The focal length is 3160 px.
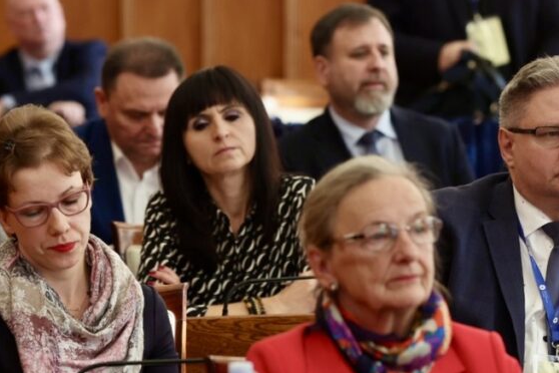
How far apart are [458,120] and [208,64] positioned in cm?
429

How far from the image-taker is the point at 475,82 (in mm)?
12247

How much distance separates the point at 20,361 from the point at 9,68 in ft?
25.8

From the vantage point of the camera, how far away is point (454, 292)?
6.60 metres

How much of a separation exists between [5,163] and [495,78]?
5.93 meters

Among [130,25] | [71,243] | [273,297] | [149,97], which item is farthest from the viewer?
[130,25]

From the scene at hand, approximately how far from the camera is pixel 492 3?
504 inches

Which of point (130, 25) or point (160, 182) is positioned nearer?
point (160, 182)

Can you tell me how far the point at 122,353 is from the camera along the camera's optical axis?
251 inches

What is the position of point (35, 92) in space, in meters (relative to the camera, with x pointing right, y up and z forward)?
(-1.03, 0.39, 13.35)

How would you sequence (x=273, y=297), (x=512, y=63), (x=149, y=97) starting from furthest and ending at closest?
(x=512, y=63)
(x=149, y=97)
(x=273, y=297)

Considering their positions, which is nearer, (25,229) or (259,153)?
(25,229)

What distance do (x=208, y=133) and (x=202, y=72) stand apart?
252mm

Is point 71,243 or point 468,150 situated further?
point 468,150

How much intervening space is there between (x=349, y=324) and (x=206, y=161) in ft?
10.9

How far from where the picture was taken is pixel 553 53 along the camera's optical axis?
12.3 m

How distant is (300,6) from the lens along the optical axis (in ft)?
54.1

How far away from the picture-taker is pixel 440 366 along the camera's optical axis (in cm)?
502

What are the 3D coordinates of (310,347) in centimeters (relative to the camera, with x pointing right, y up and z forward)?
(5, -26, 502)

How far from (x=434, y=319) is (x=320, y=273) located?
252mm

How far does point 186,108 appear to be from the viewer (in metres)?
8.49

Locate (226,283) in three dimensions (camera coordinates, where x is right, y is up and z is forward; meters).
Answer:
(-0.14, -0.25, 8.24)

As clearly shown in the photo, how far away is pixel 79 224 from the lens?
6409mm
